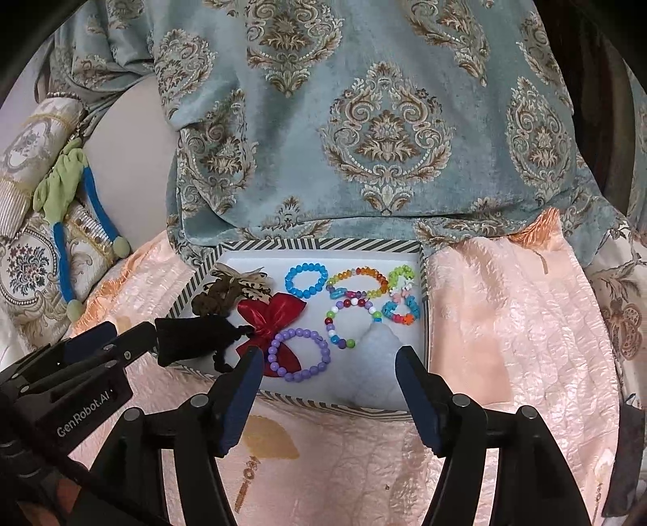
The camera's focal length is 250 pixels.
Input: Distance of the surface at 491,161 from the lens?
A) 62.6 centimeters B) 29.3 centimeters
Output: B
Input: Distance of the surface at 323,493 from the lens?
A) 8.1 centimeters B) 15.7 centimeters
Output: B
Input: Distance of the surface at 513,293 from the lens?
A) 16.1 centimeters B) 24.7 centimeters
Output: B
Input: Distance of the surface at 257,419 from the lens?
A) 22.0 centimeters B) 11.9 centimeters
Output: A
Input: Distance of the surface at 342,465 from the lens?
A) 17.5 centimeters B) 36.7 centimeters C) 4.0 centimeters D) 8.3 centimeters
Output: A
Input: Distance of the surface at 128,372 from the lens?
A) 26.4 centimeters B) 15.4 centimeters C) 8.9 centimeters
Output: A
